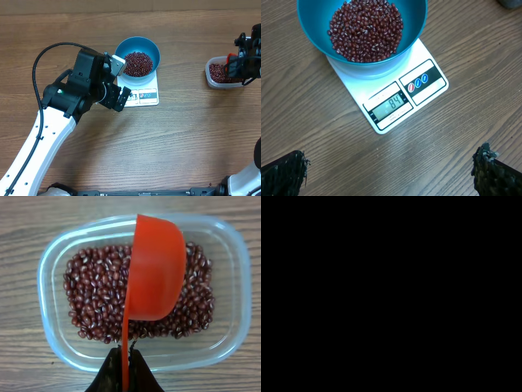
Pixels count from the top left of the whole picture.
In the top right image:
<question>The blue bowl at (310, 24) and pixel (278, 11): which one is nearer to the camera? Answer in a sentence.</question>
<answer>That's the blue bowl at (310, 24).</answer>
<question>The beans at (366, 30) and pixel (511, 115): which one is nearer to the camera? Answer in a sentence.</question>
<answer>That's the beans at (366, 30).</answer>
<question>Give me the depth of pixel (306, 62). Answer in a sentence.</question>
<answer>It's 12.3 inches away.</answer>
